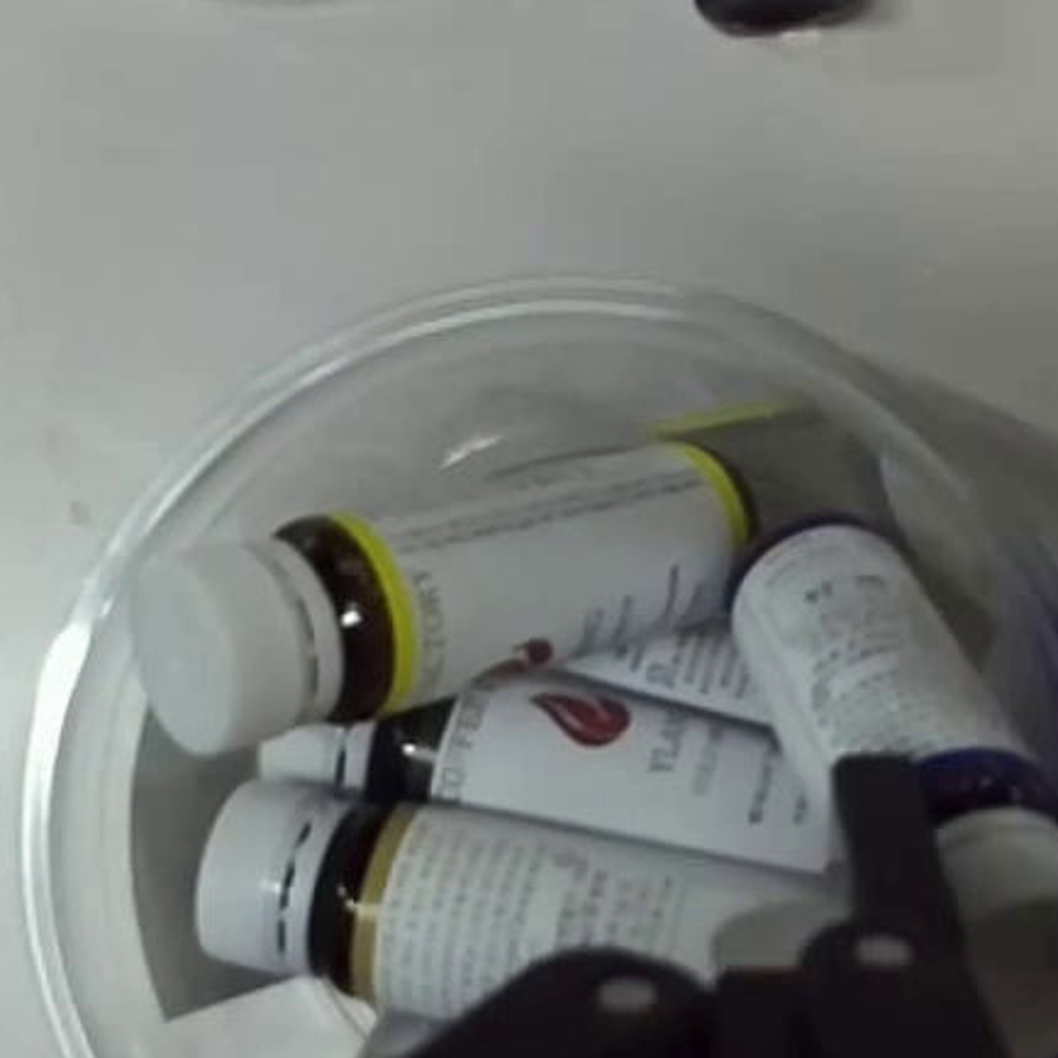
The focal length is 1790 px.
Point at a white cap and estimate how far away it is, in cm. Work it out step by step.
Location: (232, 627)
Edge pixels: (207, 547), (262, 739)
Span in pixels = √((262 - 207)² + (739 - 547)²) = 200 px
Physical span ≈ 2.0 cm
Depth = focal length · physical span / span in pixels = 1790 · 2.0 / 200 = 17.9 cm
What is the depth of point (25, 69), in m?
0.264
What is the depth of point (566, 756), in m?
0.213
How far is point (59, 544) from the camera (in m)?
0.265
